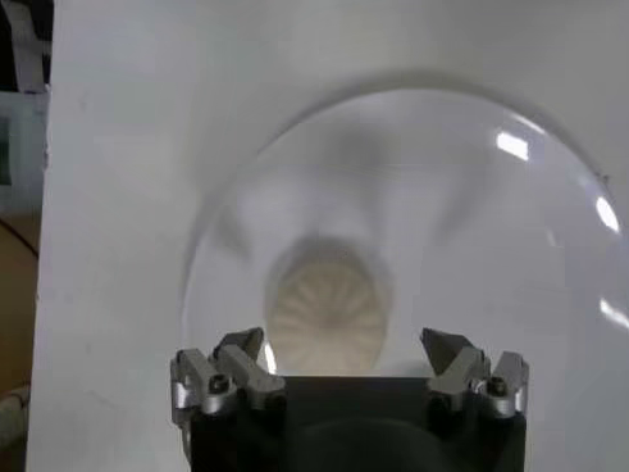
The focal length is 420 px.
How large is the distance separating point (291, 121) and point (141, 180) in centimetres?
11.0

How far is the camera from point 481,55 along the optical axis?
0.301 metres

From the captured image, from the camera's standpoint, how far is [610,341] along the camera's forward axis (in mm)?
302

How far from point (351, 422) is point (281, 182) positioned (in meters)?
0.172

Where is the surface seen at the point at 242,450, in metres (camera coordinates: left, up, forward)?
(0.022, -0.065, 0.127)

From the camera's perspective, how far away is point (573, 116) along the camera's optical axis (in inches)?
12.06

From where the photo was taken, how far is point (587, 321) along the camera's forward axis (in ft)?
0.991

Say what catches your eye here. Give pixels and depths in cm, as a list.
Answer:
- pleated baozi (328, 308): 29.2 cm

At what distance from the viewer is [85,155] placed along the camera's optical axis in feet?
0.935

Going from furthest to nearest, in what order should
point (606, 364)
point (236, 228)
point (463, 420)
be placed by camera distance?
1. point (606, 364)
2. point (236, 228)
3. point (463, 420)

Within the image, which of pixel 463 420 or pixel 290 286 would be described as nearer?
pixel 463 420

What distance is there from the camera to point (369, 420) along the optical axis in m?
0.141

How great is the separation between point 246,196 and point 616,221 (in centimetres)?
26.1

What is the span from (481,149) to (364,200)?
0.288ft

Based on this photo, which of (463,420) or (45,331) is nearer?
(463,420)

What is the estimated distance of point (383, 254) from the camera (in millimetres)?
295

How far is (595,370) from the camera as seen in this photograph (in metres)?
0.303

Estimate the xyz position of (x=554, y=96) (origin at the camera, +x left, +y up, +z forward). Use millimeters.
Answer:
(-178, 103, 305)
